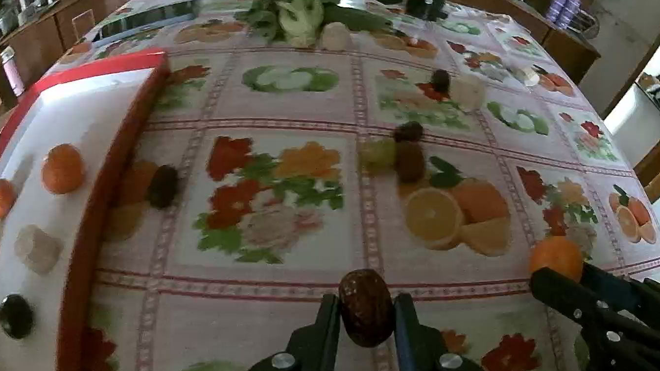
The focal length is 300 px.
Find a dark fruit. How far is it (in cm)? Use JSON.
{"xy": [365, 299], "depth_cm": 10.7}
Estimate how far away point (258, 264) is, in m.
0.149
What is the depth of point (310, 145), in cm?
19.8
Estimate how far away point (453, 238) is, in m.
0.184
